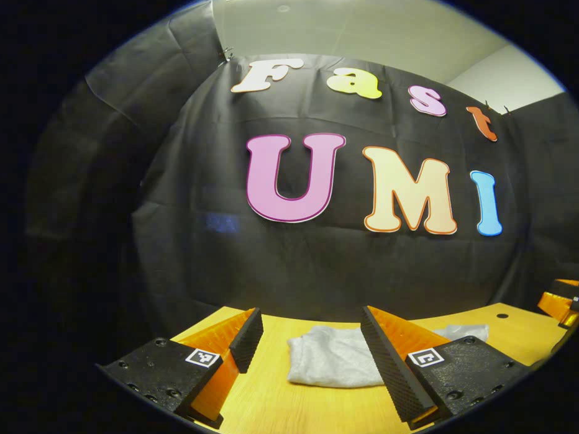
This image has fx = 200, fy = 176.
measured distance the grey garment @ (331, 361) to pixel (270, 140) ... 68 cm
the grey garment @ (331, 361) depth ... 28 cm
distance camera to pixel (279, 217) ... 55 cm
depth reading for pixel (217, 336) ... 9 cm
